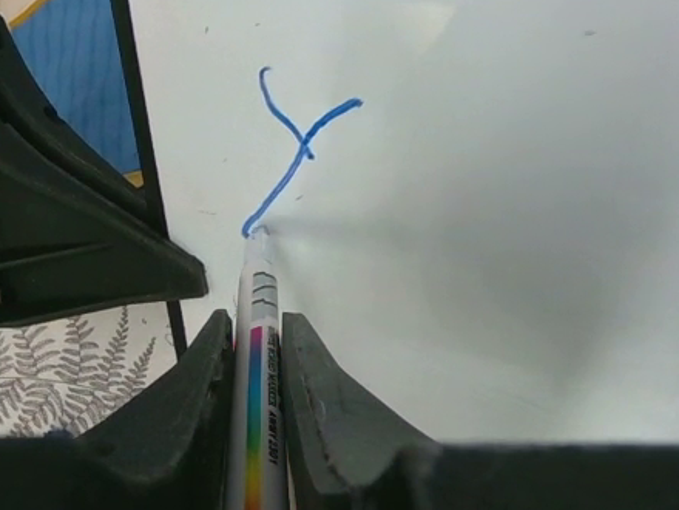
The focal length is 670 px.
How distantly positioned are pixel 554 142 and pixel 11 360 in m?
0.306

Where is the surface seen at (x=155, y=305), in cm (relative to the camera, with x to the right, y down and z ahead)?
(-9.7, 2.6, 34.3)

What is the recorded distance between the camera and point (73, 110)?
365 millimetres

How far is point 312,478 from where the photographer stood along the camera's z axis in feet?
0.213

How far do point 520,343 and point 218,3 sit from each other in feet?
0.420

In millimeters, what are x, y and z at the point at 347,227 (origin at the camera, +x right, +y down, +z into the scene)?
(2, -8, 200)

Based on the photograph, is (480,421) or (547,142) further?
(480,421)

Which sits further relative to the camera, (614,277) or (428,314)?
(428,314)

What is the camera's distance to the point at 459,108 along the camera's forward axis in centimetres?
16.7

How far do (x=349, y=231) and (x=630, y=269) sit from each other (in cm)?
7.5

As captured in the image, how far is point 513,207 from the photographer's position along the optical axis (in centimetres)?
17.7

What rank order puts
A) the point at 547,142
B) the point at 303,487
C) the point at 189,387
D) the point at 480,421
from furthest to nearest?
the point at 480,421, the point at 547,142, the point at 189,387, the point at 303,487

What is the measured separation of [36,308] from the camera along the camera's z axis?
22.9 centimetres

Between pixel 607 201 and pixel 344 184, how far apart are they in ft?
0.222

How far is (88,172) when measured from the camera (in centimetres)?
22.4

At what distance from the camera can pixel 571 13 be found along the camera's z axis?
14.6 cm

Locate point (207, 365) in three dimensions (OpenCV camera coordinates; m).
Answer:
(-0.022, 0.018, 0.107)

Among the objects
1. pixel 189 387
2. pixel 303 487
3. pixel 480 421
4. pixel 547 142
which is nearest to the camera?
pixel 303 487

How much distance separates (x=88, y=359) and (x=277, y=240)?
0.178 meters

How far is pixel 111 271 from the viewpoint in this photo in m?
0.226

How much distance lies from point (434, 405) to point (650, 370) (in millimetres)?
68

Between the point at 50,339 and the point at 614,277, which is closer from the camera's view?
the point at 614,277

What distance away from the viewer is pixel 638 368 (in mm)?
191
